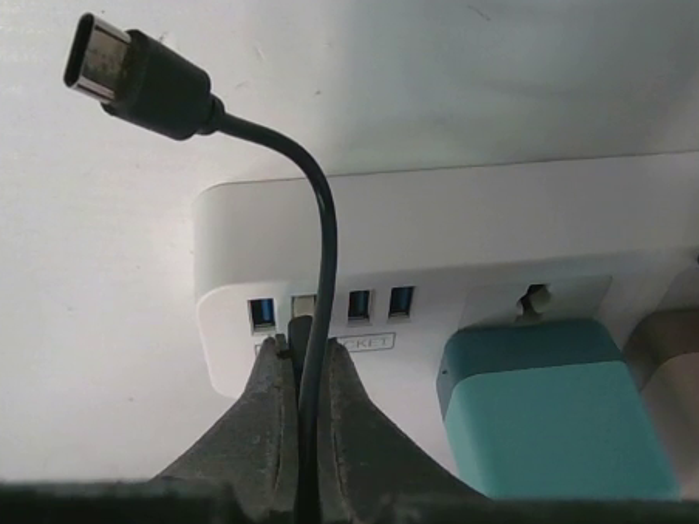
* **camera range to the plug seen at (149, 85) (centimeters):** 8
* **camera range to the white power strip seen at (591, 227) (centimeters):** 15
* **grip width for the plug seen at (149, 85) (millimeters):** 10
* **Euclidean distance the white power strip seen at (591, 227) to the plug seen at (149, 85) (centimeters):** 11
